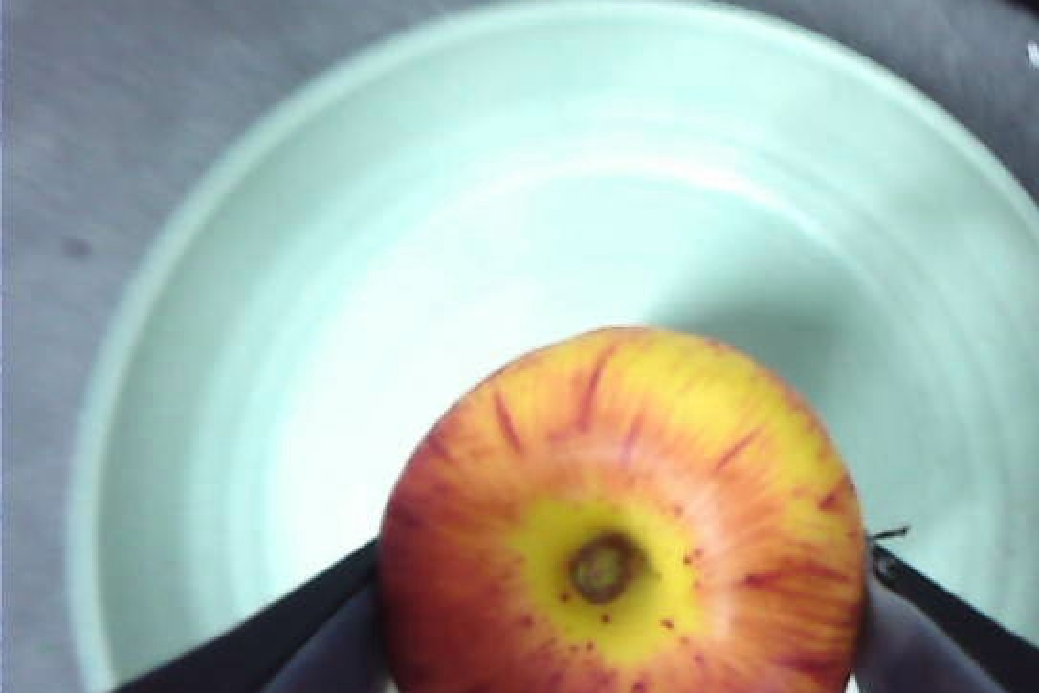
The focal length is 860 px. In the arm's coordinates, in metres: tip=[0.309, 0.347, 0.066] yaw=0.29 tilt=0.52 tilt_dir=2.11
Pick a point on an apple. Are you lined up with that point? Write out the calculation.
Apple: at (622, 575)
Where the gripper would land: (626, 556)
Error right in the image ≈ 0.003 m
Error up in the image ≈ -0.001 m
Image right, in the arm's axes = (cos(yaw), sin(yaw)) = (cos(0.29), sin(0.29)) = (0.958, 0.286)
Image up, in the arm's axes = (-sin(yaw), cos(yaw)) = (-0.286, 0.958)
Move = error right × image right + error up × image up = 0.003 × (0.958, 0.286) + (-0.001) × (-0.286, 0.958) = (0.003, 0.000) m
Goal = tip + move = (0.309, 0.347) + (0.003, 0.000) = (0.312, 0.347) m
Length of the move = √(0.003² + 0.000²) = 0.003 m
Lined up (within 0.02 m)? 0.003 < 0.02, so yes
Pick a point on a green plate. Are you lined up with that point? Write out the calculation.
Green plate: at (574, 182)
Where the gripper would land: (626, 556)
Error right in the image ≈ -0.017 m
Error up in the image ≈ 0.076 m
Image right, in the arm's axes = (cos(yaw), sin(yaw)) = (cos(0.29), sin(0.29)) = (0.958, 0.286)
Image up, in the arm's axes = (-sin(yaw), cos(yaw)) = (-0.286, 0.958)
Move = error right × image right + error up × image up = -0.017 × (0.958, 0.286) + 0.076 × (-0.286, 0.958) = (-0.038, 0.068) m
Goal = tip + move = (0.309, 0.347) + (-0.038, 0.068) = (0.271, 0.415) m
Length of the move = √((-0.038)² + 0.068²) = 0.078 m
Lined up (within 0.02 m)? 0.078 ≥ 0.02, so no
